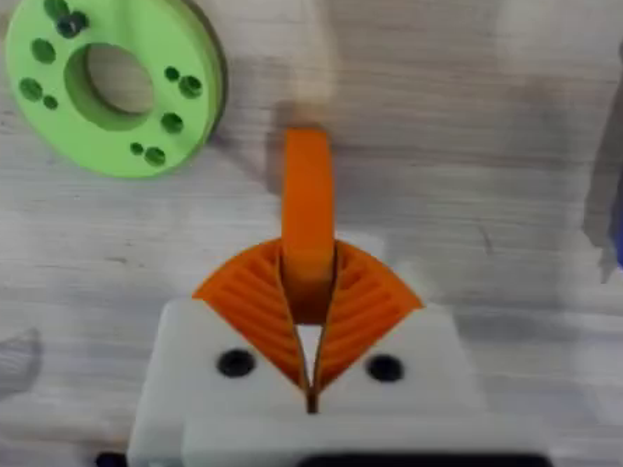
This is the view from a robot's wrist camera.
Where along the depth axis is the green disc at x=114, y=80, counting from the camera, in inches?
Measured from the camera, the green disc at x=114, y=80 is 9.1 in away.
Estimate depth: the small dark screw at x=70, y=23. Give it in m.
Relative to the camera, the small dark screw at x=70, y=23 sits at a depth of 0.191 m.
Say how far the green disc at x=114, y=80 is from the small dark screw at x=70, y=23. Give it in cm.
A string stretched from the green disc at x=114, y=80 to the small dark screw at x=70, y=23 would measure 4.1 cm.
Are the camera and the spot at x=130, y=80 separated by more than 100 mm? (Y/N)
Y
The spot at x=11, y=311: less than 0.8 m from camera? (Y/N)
Y
